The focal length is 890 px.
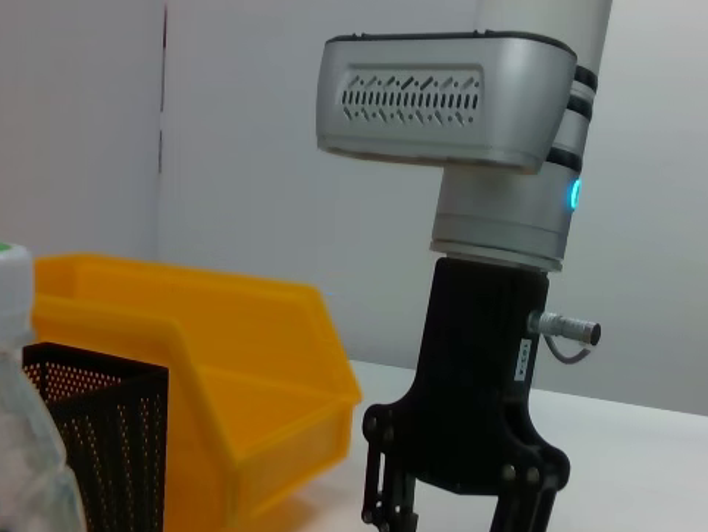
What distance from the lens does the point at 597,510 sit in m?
0.53

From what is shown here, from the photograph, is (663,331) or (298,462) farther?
(663,331)

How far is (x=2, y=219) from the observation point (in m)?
0.66

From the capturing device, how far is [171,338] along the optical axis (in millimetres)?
399

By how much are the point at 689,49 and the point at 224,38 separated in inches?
74.35

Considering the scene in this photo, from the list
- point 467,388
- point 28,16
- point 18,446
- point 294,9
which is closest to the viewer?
point 18,446

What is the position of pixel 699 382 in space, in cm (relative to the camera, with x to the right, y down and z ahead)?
(93.7, 31.8, 248.2)

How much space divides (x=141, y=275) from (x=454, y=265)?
277 mm

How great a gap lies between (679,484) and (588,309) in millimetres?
2028

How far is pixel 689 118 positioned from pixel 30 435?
8.179 ft

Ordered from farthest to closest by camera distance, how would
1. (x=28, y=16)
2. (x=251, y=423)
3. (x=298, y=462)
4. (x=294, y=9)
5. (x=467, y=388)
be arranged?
1. (x=294, y=9)
2. (x=28, y=16)
3. (x=251, y=423)
4. (x=298, y=462)
5. (x=467, y=388)

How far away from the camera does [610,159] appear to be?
2511 mm

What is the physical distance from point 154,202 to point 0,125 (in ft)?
0.88

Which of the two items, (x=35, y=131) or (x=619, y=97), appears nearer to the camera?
(x=35, y=131)

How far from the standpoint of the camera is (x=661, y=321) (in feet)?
8.20

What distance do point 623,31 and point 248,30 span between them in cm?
185.2

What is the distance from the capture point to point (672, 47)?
2.45 metres

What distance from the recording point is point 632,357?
2535 mm

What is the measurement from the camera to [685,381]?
8.183ft

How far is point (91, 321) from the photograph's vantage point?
1.374 feet

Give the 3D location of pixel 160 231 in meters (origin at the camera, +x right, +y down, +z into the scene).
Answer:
(-0.200, -0.036, 0.921)

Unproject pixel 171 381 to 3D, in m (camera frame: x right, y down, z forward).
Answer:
(-0.083, 0.052, 0.402)

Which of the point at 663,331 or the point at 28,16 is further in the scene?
the point at 663,331
